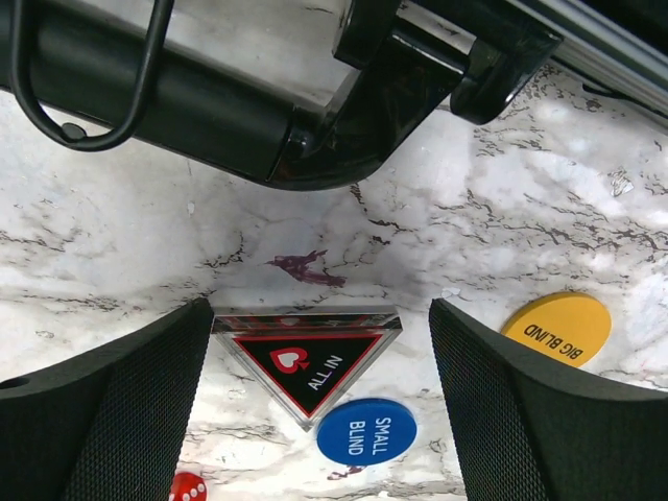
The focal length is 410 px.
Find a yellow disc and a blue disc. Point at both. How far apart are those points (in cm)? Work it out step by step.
Yellow disc: at (567, 326), depth ≈ 16.7 cm
Blue disc: at (365, 432), depth ≈ 19.6 cm
Gap across the image ≈ 9.8 cm
Depth gap = 19.6 - 16.7 = 2.9 cm
Total distance = sqrt(gap across the image^2 + depth gap^2) = sqrt(9.8^2 + 2.9^2) = 10.2 cm
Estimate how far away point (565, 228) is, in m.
0.147
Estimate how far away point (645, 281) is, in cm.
16.4
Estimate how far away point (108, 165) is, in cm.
12.1
